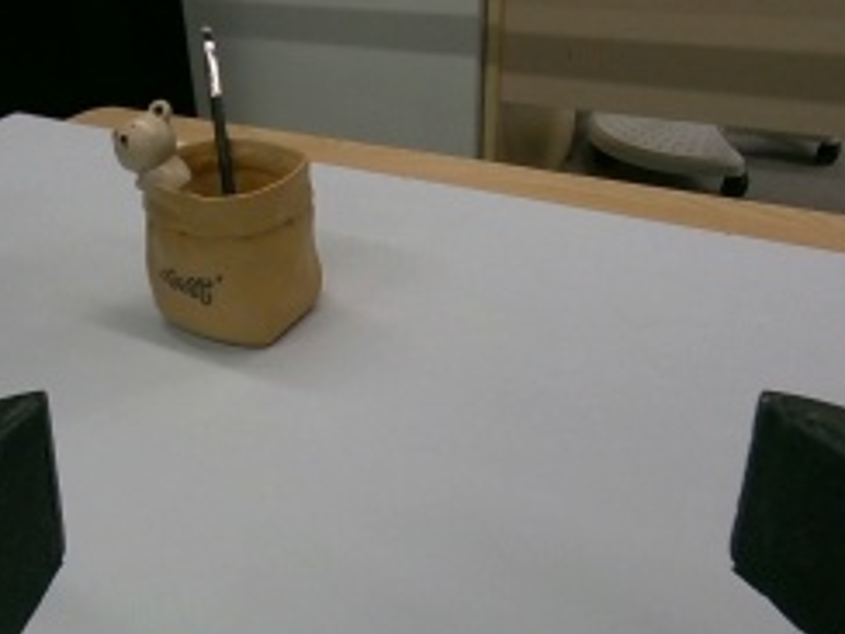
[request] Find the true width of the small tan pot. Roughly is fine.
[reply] 8cm.
